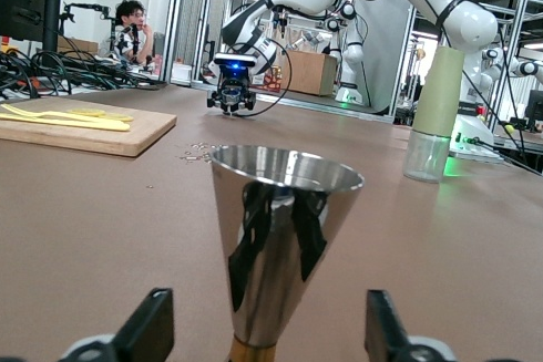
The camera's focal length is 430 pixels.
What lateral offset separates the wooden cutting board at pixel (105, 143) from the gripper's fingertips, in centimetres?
left 23.4 centimetres
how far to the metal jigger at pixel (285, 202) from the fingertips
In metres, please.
0.073 metres
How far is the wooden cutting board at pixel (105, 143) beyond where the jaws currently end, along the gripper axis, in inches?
15.1 inches
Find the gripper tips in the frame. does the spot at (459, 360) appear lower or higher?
lower
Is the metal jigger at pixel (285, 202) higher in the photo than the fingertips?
yes
